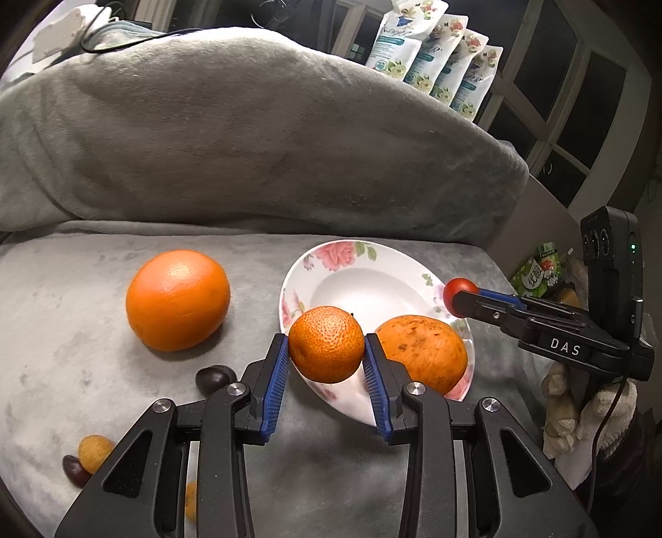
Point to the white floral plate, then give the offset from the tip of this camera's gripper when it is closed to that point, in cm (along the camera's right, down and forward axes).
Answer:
(356, 273), offset (2.9, -3.6, 11.5)

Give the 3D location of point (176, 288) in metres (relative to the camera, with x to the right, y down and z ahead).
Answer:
(-0.087, 0.008, 0.129)

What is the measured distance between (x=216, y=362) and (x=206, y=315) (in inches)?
1.64

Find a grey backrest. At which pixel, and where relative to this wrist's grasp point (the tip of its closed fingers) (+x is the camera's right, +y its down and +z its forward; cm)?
(248,136), offset (-6.5, -15.2, 5.5)

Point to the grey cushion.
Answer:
[82,373]

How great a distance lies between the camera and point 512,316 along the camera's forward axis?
5.04 inches

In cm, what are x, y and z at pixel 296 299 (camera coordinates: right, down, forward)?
(-2.2, 1.9, 19.0)

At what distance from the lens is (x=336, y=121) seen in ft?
0.658

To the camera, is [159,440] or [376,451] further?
[376,451]

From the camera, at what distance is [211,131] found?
17.1cm

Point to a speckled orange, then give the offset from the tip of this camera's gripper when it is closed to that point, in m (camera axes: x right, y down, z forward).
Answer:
[421,352], offset (0.057, 0.011, 0.009)

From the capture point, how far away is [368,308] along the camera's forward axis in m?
0.233

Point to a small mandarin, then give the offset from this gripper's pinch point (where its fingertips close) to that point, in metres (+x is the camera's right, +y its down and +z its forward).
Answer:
(325, 344), offset (0.000, -0.006, -0.027)

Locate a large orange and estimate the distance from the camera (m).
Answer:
[177, 300], 0.128 m

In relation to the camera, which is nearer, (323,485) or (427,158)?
(323,485)

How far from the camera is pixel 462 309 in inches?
6.79

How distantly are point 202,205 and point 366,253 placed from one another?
17.4cm

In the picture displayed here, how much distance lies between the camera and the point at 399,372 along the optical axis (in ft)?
0.284

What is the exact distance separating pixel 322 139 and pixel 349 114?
0.117 feet

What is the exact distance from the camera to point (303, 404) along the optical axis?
15.9 cm

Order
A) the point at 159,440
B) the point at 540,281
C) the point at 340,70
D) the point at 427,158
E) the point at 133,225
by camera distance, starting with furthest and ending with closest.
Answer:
the point at 540,281, the point at 427,158, the point at 133,225, the point at 340,70, the point at 159,440

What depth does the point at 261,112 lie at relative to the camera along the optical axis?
6.83 inches

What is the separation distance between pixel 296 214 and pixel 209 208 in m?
0.094
